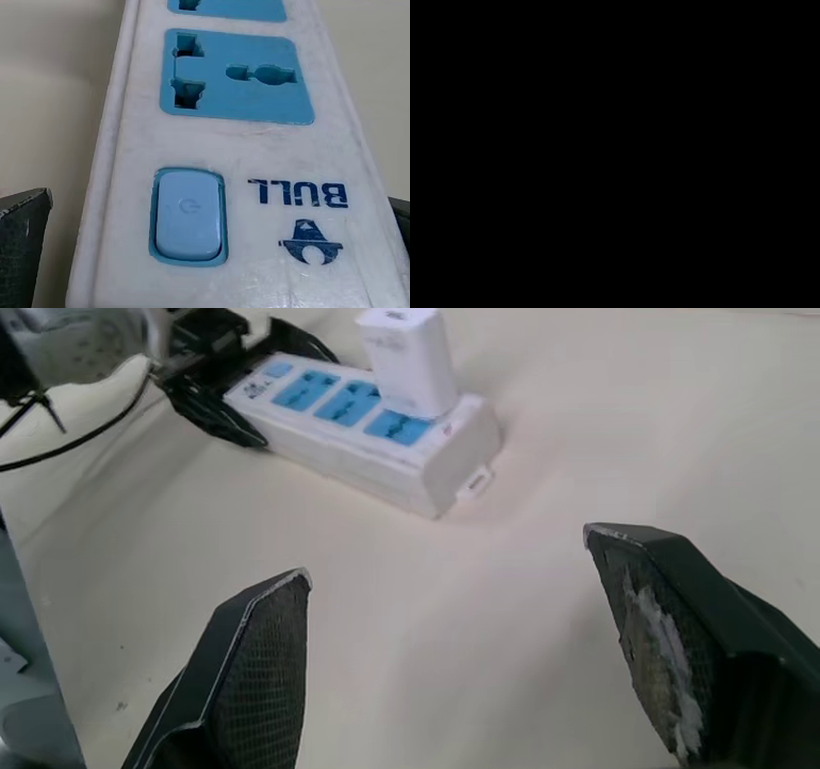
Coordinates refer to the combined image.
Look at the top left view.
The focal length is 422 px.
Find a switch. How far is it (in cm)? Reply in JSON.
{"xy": [188, 215], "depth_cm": 7.1}
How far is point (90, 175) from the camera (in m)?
0.078
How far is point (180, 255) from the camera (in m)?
0.068
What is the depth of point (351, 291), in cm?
6.6
